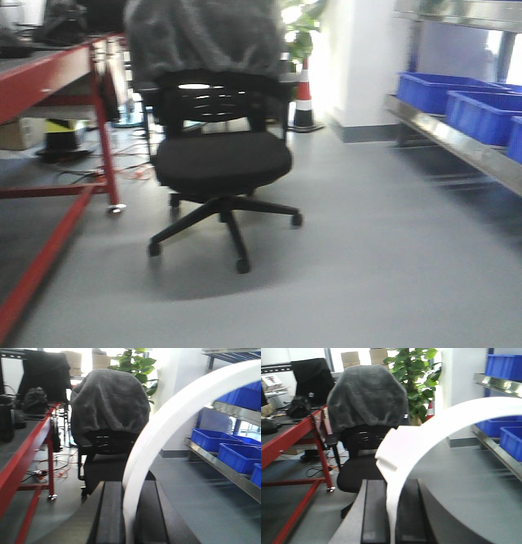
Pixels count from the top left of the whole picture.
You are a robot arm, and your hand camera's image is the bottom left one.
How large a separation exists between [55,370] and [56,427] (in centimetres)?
47.1

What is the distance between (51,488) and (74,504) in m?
0.230

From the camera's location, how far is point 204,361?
2224 millimetres

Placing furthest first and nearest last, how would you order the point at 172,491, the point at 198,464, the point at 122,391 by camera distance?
the point at 198,464 > the point at 172,491 > the point at 122,391

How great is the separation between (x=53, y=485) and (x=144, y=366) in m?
1.717

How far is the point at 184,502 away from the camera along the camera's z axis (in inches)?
71.64

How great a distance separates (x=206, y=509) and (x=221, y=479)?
64.2 cm

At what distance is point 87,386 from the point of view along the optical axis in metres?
1.449

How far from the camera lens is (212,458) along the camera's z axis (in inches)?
76.93

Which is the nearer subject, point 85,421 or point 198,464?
point 85,421

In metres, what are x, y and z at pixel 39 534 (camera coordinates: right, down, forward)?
(-0.593, 0.653, 1.364)

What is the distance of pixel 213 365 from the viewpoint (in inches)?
86.26

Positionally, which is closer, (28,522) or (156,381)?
(28,522)

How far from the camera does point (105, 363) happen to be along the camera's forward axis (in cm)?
254.5

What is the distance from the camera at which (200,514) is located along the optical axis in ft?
5.557

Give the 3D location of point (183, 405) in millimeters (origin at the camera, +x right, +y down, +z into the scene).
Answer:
(22, -12, 79)

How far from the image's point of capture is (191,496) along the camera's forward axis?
1.907m
